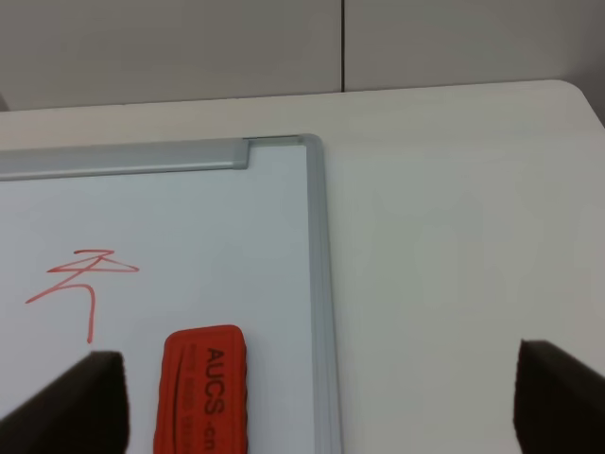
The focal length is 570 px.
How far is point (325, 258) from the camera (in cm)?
48.5
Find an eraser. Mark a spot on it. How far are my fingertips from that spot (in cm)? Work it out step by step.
Where the fingertips would meet: pixel (316, 371), depth: about 12.0 cm
Eraser: pixel (203, 388), depth: about 38.9 cm
Ahead = object depth - fingertip depth = 38.9 - 12.0 = 26.9 cm
Right of the fingertips: about -7.1 cm
Down from the fingertips: about 7.8 cm
Straight-line distance = sqrt(ahead^2 + right^2 + down^2) = sqrt(26.9^2 + (-7.1)^2 + 7.8^2) = 28.9 cm
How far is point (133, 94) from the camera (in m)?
0.67
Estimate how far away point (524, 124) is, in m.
0.60
